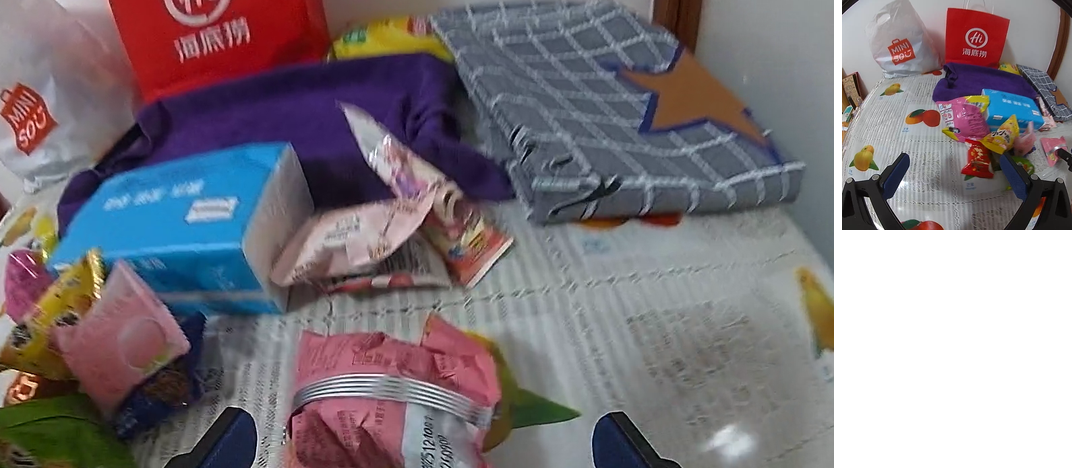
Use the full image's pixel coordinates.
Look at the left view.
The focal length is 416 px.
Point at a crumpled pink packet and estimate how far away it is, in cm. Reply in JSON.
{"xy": [391, 420], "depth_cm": 12.0}
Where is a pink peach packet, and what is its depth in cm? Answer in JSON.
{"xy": [122, 346], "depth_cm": 15.0}
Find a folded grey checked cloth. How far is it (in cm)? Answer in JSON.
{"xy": [604, 101], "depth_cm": 29.8}
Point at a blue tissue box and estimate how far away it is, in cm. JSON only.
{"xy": [186, 235], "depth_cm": 17.0}
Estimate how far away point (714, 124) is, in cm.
25.9
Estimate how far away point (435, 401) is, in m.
0.126
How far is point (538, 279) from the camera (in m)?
0.209
